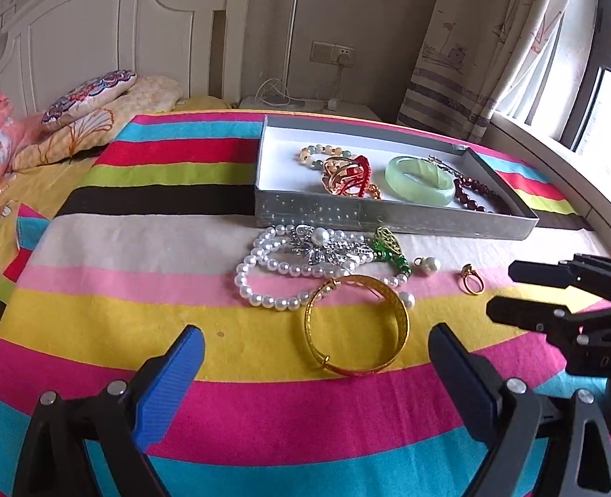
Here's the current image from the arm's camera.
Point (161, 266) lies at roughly 17.2 centimetres from the camera.
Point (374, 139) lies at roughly 33.3 centimetres from the camera.
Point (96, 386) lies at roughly 10.7 centimetres from the camera.
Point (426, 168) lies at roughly 29.3 centimetres from the camera.
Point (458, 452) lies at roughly 10.4 centimetres from the camera.
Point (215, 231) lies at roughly 20.1 centimetres from the camera.
